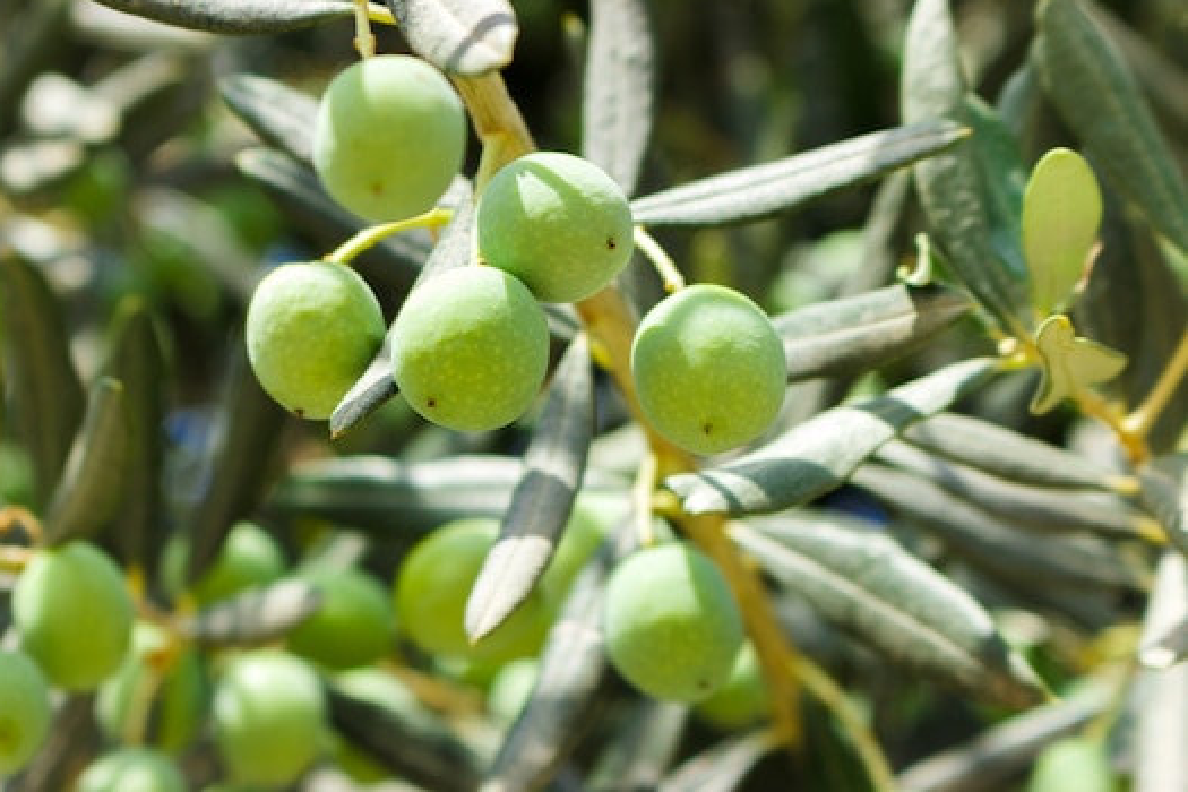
Which one is less deep in the scene, the unripe olive @ <388, 136> or the dark green leaf @ <971, 168>?
A. the dark green leaf
B. the unripe olive
Answer: B
Which one is less deep in the scene, point <32, 612> or point <410, 105>?
A. point <32, 612>
B. point <410, 105>
Answer: B
Which one is less deep in the scene, point <965, 166> or the small green fruit @ <709, 369>?
A. the small green fruit @ <709, 369>
B. point <965, 166>
Answer: A
Tell me the distance from the viewpoint to the thin green stem @ <385, 234>.
A. 53.6 cm
B. 32.1 cm
Answer: B
Determine whether point <684, 566> is positioned at a distance of less than 20 cm from the camera.
A. No
B. Yes
Answer: A
Any idea how far the unripe olive @ <388, 136> is from point <965, 166>?
A. 5.9 cm
B. 25.9 cm
C. 15.8 cm
D. 9.7 cm
Answer: D
Estimate the real-world distance between the thin green stem @ <385, 234> and the dark green leaf @ <971, 168>.
A. 13.3 cm
B. 8.4 cm
C. 21.0 cm
Answer: B
What's the distance between point <32, 612> and the small green fruit @ <709, 369>?
A. 109.6 cm
B. 11.3 cm
C. 24.1 cm
D. 51.4 cm
Answer: B
